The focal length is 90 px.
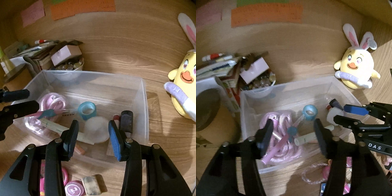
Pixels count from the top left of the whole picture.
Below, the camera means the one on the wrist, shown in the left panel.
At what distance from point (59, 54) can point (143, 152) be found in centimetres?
28.5

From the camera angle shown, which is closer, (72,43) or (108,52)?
(72,43)

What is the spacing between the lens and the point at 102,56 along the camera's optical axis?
281 millimetres

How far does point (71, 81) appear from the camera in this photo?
0.223 m

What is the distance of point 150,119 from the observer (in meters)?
0.188

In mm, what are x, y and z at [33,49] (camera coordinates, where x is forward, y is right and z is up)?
(201, -188, 149)

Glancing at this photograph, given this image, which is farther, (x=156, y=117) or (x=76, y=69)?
(x=76, y=69)

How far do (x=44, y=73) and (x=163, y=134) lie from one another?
0.335m

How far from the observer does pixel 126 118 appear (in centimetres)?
16.5

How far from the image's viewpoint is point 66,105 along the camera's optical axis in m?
0.209

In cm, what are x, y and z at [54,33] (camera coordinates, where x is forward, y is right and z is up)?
(24.5, -15.0, 23.4)

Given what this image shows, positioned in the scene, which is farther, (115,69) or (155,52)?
(115,69)

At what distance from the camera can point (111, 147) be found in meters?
0.152

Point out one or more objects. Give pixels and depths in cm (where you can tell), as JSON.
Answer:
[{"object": "white gauze roll", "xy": [97, 129]}, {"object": "yellow chick plush", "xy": [191, 89]}, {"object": "dark marker", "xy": [126, 122], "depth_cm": 16.0}, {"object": "blue tape ring", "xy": [87, 110]}]

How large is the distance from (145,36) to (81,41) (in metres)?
0.196

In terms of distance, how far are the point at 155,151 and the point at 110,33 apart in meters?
0.280

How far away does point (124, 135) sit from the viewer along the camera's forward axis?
0.086 meters

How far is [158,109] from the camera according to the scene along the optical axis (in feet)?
0.670
